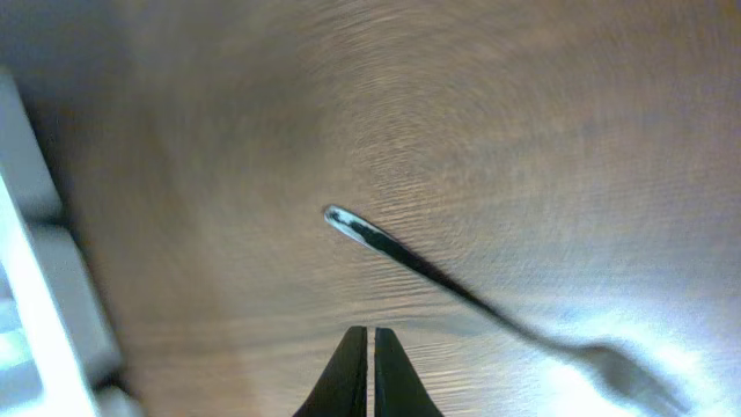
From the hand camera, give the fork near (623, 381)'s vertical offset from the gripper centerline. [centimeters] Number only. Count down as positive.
8.3
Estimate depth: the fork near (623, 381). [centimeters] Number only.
18.2
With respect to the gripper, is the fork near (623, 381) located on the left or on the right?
right
